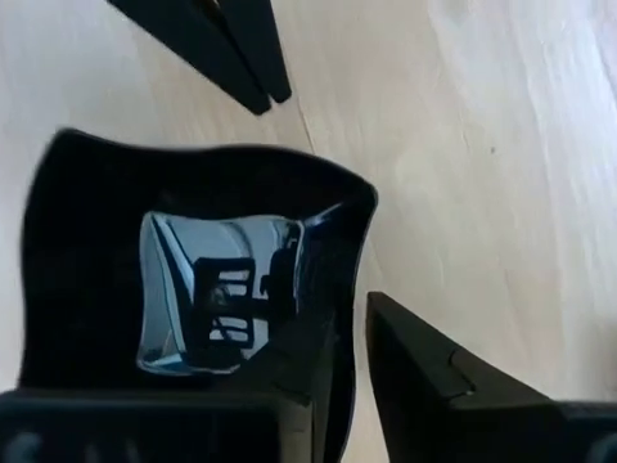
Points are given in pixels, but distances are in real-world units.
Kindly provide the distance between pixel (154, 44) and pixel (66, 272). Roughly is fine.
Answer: approximately 8 cm
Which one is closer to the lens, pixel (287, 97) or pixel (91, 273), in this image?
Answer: pixel (287, 97)
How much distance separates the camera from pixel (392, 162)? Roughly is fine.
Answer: approximately 13 cm
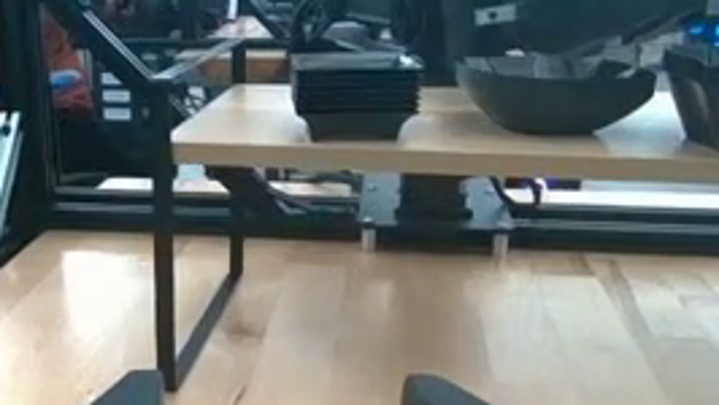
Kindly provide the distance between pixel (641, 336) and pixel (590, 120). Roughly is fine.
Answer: approximately 19 cm
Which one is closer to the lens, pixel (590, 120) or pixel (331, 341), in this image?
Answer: pixel (590, 120)
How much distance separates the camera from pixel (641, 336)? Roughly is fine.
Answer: approximately 60 cm
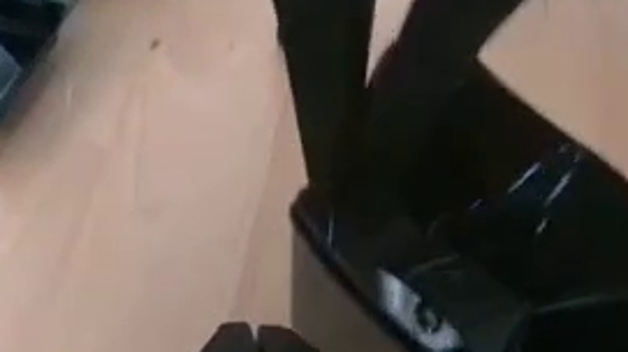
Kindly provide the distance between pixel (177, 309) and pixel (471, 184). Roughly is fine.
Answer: approximately 8 cm
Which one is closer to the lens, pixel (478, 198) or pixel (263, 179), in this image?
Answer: pixel (478, 198)
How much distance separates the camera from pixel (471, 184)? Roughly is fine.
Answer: approximately 17 cm
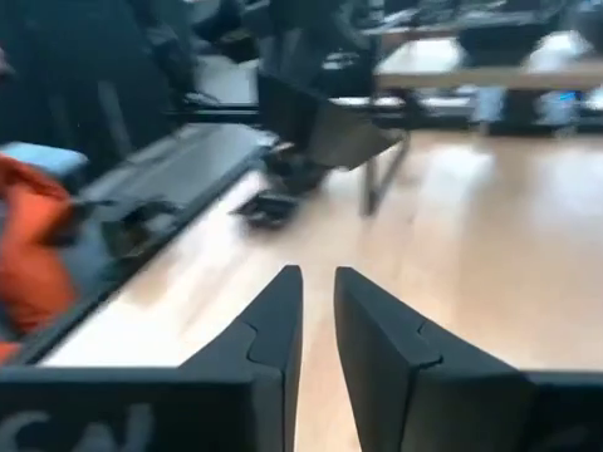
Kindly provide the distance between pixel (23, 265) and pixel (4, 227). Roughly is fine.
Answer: approximately 10 cm
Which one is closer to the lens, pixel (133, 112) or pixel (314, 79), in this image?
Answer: pixel (314, 79)
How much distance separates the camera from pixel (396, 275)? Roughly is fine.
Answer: approximately 38 cm
